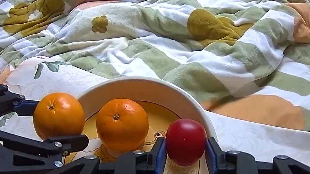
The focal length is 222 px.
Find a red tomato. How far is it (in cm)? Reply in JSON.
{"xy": [186, 142], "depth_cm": 13.0}
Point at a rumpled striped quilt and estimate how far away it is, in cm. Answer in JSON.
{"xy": [211, 27], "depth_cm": 57.7}
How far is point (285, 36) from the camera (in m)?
0.552
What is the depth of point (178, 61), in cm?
56.5
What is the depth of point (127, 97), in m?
0.266
